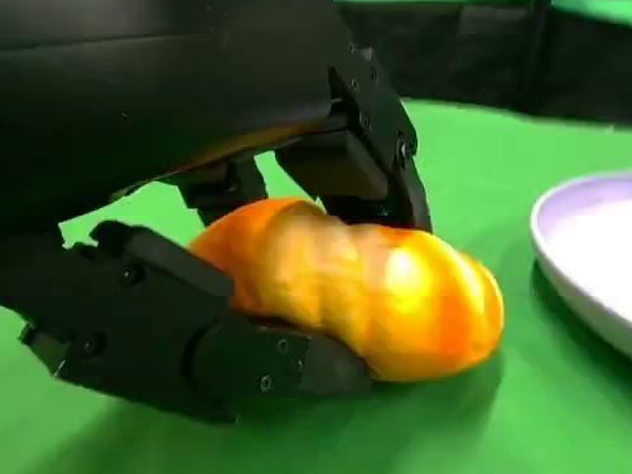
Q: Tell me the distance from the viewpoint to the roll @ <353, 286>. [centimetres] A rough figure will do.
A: 12 centimetres, roughly.
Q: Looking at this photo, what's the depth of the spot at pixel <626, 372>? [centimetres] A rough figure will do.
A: Approximately 16 centimetres.
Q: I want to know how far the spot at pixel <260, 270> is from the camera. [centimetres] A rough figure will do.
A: Around 12 centimetres.
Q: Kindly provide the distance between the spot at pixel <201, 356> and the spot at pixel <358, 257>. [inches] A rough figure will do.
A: Straight line: 2 inches.
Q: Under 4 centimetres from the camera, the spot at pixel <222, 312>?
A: No.
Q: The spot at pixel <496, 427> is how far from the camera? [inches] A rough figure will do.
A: Maybe 5 inches.
